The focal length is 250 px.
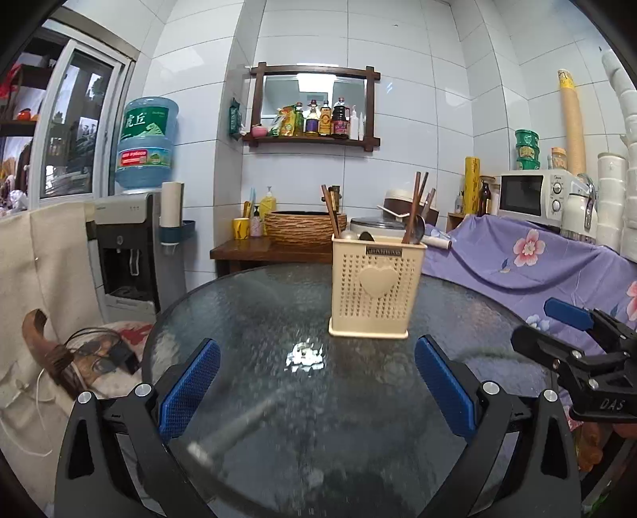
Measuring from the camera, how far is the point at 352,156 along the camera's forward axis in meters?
1.308

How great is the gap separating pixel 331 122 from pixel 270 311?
1140 millimetres

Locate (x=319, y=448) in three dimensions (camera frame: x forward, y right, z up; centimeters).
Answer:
(18.4, 0.1, -17.0)

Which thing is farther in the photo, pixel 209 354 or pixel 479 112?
pixel 479 112

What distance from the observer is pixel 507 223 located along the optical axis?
2.861 feet

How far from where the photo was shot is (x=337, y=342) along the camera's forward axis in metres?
0.372

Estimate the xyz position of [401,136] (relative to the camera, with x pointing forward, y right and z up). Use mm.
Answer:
(1271, 503, 797)

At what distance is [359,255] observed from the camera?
34.7 cm

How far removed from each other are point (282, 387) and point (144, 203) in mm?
798

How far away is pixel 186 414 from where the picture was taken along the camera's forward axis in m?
0.074

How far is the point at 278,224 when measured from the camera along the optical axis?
1.006m

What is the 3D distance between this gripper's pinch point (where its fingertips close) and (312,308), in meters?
0.363

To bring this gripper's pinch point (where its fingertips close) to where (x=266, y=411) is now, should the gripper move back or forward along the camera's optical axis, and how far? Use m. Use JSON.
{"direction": "forward", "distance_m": 0.098}

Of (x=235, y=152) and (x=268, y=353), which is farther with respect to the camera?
(x=235, y=152)

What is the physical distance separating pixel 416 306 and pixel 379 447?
377 millimetres

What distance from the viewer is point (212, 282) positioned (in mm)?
596

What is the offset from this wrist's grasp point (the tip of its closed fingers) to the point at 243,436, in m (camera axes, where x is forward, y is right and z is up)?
(0.060, -0.074, -0.130)

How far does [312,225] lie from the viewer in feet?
3.222

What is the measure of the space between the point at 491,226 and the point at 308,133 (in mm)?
1068

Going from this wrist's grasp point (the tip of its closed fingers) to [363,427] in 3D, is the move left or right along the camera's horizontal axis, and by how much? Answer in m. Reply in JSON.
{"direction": "right", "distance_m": 0.047}

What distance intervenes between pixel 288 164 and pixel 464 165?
1.144m

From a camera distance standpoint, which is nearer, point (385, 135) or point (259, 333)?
point (259, 333)

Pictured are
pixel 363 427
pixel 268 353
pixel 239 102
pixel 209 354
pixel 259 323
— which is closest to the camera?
pixel 209 354

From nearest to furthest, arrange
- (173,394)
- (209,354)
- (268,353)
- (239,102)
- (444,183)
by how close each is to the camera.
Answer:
(173,394)
(209,354)
(268,353)
(239,102)
(444,183)

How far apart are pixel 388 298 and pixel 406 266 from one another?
0.187 feet

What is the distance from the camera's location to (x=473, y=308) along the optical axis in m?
0.501

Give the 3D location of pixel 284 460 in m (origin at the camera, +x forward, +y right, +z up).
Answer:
(0.168, -0.030, -0.174)
